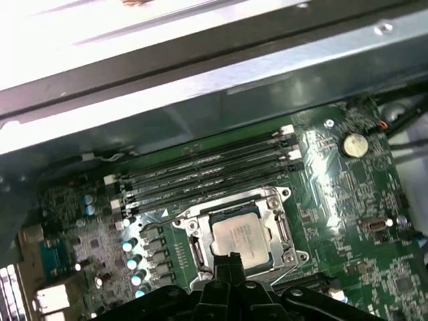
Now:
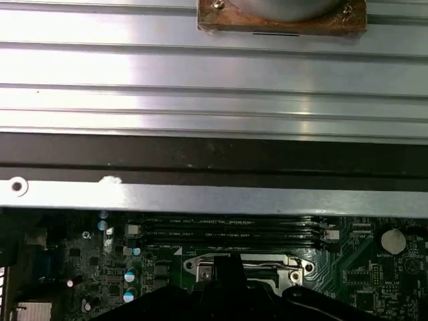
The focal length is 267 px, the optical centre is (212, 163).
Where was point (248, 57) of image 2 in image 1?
[179, 20]
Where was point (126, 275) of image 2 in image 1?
[124, 246]
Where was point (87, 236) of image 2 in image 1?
[81, 223]
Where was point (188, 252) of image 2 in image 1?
[174, 211]
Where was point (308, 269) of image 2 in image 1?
[285, 194]
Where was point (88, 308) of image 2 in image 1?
[100, 283]
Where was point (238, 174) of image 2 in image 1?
[104, 89]
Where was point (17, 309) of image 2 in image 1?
[38, 298]
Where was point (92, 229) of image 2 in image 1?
[83, 216]
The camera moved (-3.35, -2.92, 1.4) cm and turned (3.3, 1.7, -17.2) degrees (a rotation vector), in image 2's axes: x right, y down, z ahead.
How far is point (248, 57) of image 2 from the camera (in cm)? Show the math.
Match in image 1: (179, 20)
Lens distortion: small
With the camera's turn undone = (179, 20) rotated by (-3.3, -1.7, 17.2) degrees = (213, 34)
Disparity in x = 213 - 248 = -35 px
Pixels from centre = 213 - 212 = 1 px
Depth = (focal length * move right - pixels from centre * move ahead) / disparity = (267 * (-3.35) - 1 * 1.4) / (-35) = (-894.45 - 1.4) / (-35) = -895.85 / (-35) = 25.6 cm
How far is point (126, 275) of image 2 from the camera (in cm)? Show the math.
Match in image 1: (124, 246)
Lens distortion: small
With the camera's turn undone = (124, 246) rotated by (-3.3, -1.7, 17.2) degrees = (90, 232)
Disparity in y = 232 - 275 = -43 px
Pixels from centre = 232 - 163 = 69 px
Depth = (focal length * move down - pixels from centre * move ahead) / disparity = (267 * (-2.92) - 69 * 1.4) / (-43) = (-779.64 - 96.6) / (-43) = -876.24 / (-43) = 20.4 cm
